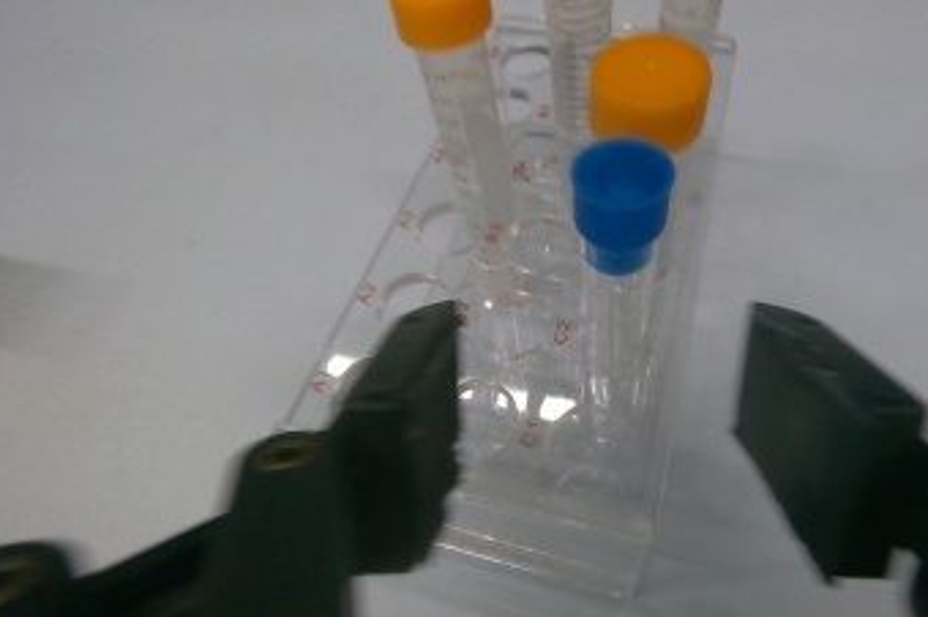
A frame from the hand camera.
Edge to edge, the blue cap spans 14 millimeters.
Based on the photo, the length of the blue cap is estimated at 22 millimeters.
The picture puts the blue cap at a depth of 93 millimeters.
